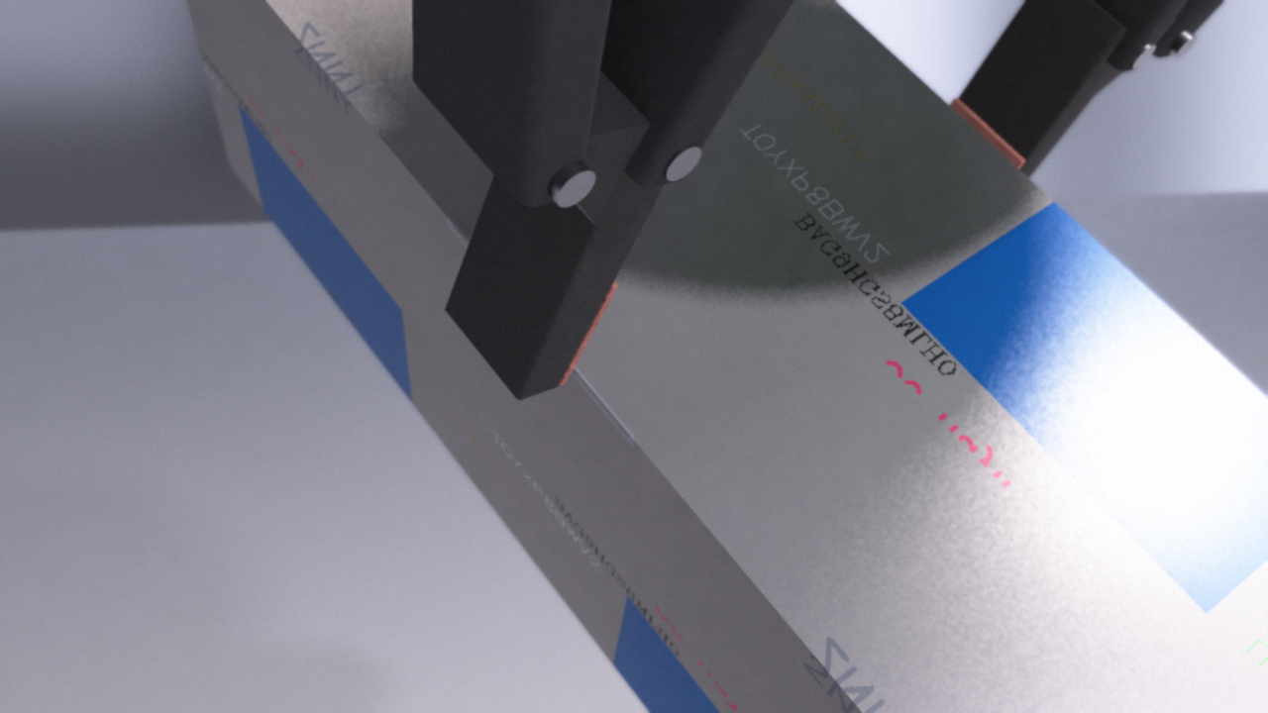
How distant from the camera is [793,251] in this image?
0.593 ft

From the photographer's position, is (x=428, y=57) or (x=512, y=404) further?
(x=512, y=404)

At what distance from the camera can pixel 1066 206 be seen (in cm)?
414.6

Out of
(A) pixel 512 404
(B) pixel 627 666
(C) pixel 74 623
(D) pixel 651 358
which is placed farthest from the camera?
(C) pixel 74 623

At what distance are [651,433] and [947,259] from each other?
0.048 m

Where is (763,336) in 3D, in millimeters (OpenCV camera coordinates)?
(16, -3, 174)

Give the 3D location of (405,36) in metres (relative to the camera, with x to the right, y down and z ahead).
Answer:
(-0.032, -0.045, 0.195)

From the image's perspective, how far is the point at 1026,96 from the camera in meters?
0.220

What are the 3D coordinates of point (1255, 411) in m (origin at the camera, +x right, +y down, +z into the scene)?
(0.078, 0.007, 0.174)

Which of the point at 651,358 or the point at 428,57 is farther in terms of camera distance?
the point at 651,358

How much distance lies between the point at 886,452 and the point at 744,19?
6.1cm

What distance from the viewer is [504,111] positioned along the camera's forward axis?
4.84 inches

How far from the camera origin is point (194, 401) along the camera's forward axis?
1.336 meters

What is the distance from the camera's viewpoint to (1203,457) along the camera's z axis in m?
0.170

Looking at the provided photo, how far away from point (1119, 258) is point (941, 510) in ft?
8.337

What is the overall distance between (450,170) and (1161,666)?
10.6cm

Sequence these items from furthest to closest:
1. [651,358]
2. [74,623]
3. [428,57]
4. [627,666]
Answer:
1. [74,623]
2. [627,666]
3. [651,358]
4. [428,57]

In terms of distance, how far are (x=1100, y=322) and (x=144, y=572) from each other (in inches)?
28.90

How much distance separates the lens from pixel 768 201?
185mm

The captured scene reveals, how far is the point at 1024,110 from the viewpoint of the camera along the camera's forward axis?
22.0cm

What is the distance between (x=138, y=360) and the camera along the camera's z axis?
1.585 m

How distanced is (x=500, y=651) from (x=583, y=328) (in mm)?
542

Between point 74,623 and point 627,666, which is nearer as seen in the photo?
point 627,666
